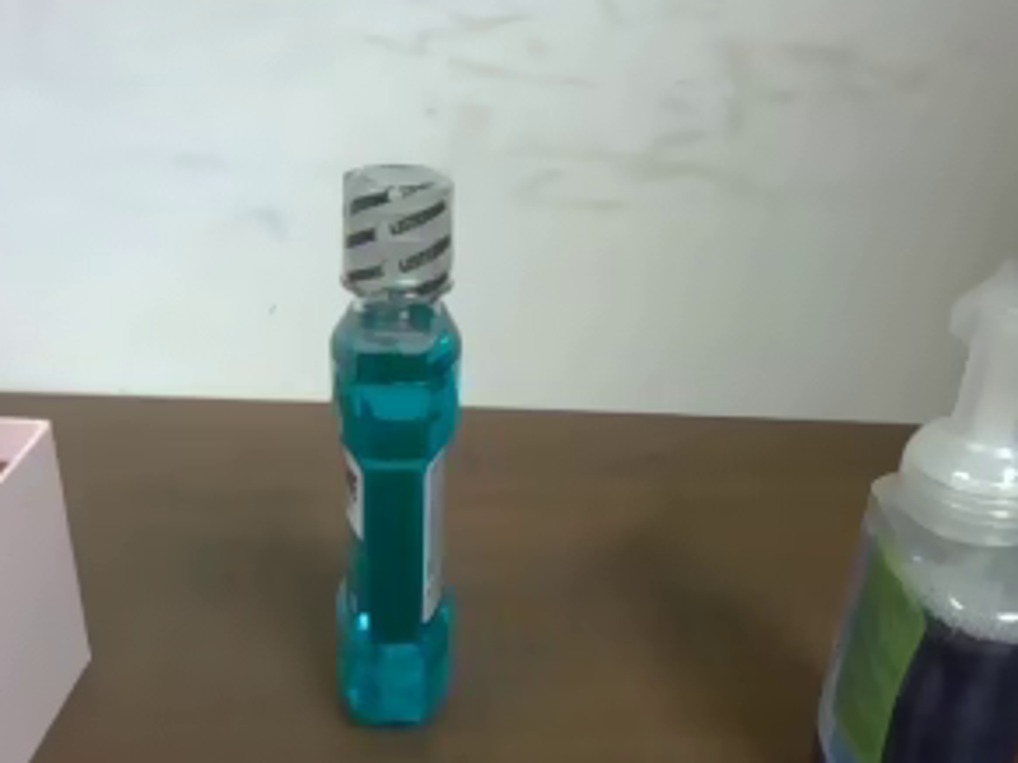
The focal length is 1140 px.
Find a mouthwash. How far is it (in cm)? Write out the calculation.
Position in the image: (386, 488)
Edges: (395, 166), (395, 722)
Size in the image = 722 − 166 = 556 px
Physical size ≈ 17.8 cm
Depth = focal length × physical size / size in the image = 1140 × 17.8 / 556 = 36.5 cm
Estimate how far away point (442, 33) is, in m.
0.53
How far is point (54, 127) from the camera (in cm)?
54.6
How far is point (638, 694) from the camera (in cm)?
41.2
